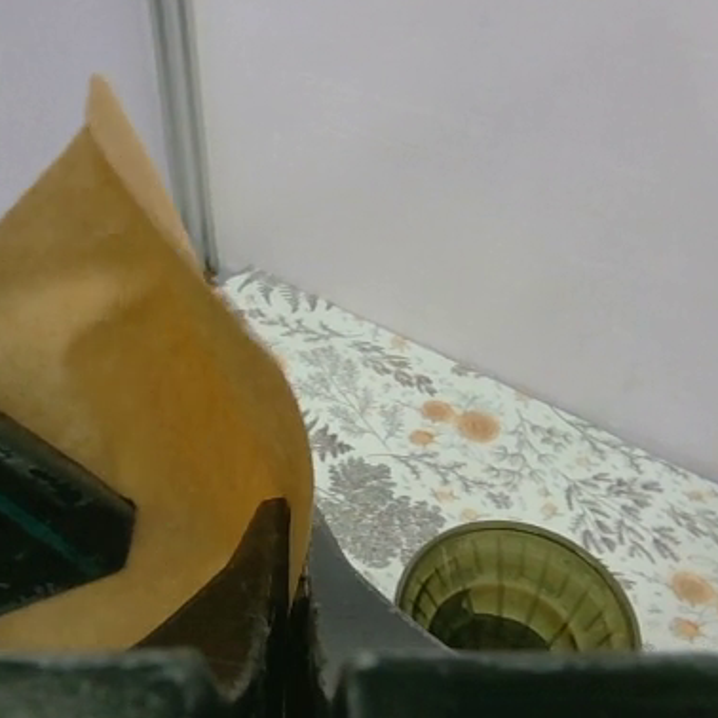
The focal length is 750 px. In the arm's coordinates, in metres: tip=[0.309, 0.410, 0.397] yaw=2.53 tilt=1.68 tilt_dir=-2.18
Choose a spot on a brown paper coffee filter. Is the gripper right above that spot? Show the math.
Brown paper coffee filter: pixel (84, 321)
Going straight down, the gripper lands: below the picture
Gap right in the picture ≈ -0.027 m
Gap up in the picture ≈ -0.010 m (measured in the arm's xy plane; from this camera angle, the point appears above the landing spot)
Picture right, in the arm's axes = (cos(yaw), sin(yaw)) = (cos(2.53), sin(2.53)) = (-0.819, 0.574)
Picture up, in the arm's axes = (-sin(yaw), cos(yaw)) = (-0.574, -0.819)
Move = gap right × picture right + gap up × picture up = -0.027 × (-0.819, 0.574) + (-0.010) × (-0.574, -0.819) = (0.028, -0.007) m
New position = tip + move = (0.309, 0.410) + (0.028, -0.007) = (0.337, 0.403) m
Distance to move = √(0.028² + (-0.007)²) = 0.029 m
Lined up (within 0.02 m)? 0.029 ≥ 0.02, so no
